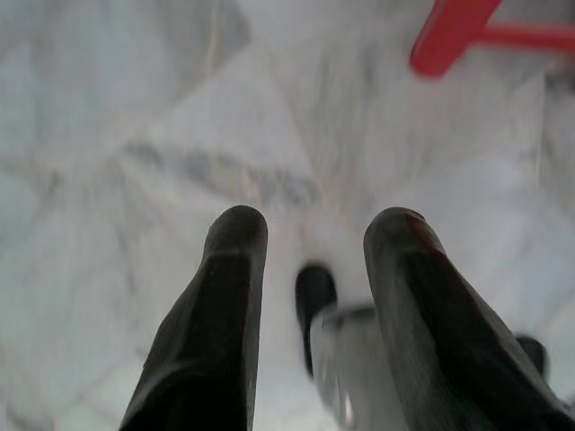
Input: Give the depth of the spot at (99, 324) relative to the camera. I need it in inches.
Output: 26.5
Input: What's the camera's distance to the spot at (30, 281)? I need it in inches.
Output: 27.3
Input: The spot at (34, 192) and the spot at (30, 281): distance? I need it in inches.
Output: 6.8
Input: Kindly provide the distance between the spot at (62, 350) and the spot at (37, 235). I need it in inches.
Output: 8.8
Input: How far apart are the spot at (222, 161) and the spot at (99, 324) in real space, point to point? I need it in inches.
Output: 14.9
